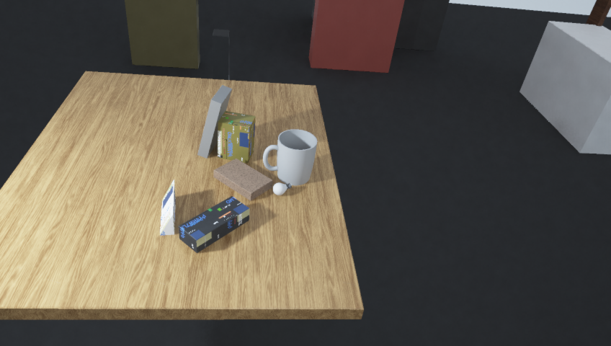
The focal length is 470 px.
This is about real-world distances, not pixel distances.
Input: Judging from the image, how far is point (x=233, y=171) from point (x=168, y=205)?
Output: 17 cm
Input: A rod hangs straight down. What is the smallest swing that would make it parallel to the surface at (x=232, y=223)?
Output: 1°
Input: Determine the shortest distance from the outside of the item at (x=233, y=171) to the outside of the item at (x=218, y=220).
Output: 4 cm
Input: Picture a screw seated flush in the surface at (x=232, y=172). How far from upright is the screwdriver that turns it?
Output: 0°
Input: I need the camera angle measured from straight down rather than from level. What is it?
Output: 54°
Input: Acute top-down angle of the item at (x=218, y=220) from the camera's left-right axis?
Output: 49°
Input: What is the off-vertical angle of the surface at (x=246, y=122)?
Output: 90°
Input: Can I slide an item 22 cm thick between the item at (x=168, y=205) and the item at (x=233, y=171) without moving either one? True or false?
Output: false
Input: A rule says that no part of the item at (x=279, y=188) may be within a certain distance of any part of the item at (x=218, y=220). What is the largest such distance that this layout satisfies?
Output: 9 cm
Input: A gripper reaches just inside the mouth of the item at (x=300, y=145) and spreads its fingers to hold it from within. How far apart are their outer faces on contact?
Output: 8 cm
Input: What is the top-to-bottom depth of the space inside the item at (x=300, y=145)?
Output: 9 cm
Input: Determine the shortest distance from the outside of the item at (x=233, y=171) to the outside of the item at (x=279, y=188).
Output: 1 cm
